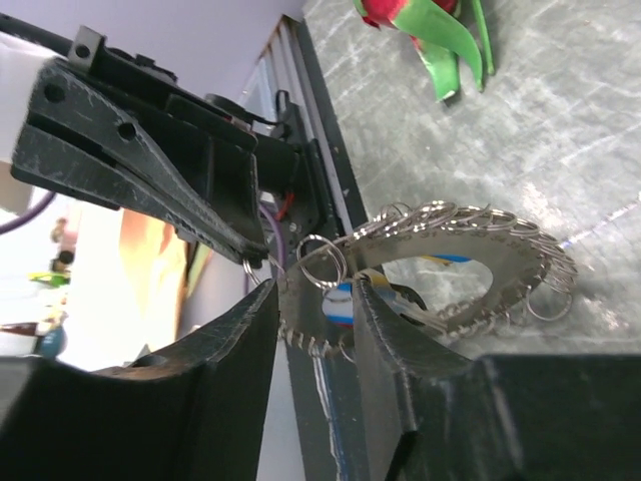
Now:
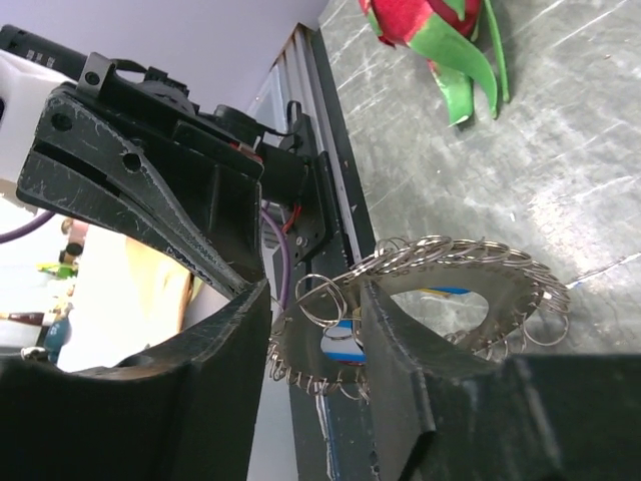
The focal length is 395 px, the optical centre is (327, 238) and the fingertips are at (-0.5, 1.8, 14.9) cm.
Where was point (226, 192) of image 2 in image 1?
[221, 164]
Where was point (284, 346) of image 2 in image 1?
[287, 306]
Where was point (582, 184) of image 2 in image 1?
[568, 148]
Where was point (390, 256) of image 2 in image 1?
[392, 220]
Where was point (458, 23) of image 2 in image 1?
[440, 1]
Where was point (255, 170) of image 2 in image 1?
[249, 143]
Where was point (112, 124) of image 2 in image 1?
[105, 95]
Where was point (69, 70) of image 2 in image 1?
[58, 49]
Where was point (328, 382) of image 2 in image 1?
[330, 345]
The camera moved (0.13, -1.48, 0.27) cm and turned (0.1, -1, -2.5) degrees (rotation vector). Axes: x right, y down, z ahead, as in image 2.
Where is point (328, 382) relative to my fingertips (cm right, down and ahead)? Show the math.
Match in image 1: (330, 345)
Lens distortion: small
With the camera's turn undone = (330, 345) rotated by (-0.1, 1, 2.5) degrees = (332, 346)
Disparity in y = 346 - 382 = -36 px
Pixels from centre = 346 - 238 = 108 px
Depth = (focal length * move down - pixels from centre * move ahead) / disparity = (395 * (-1.48) - 108 * 0.27) / (-36) = (-584.6 - 29.16) / (-36) = -613.76 / (-36) = 17.0 cm
Right of the camera = (x - centre x) * depth / focal length = (328 - 327) * 17.0 / 395 = 0.0 cm
Down from the camera = (y - centre y) * depth / focal length = (382 - 238) * 17.0 / 395 = 6.2 cm
Offset = (right, down, depth) - fingertips = (0.0, 6.2, 17.0) - (-0.5, 1.8, 14.9) = (0.5, 4.4, 2.1) cm
Between the fingers? no
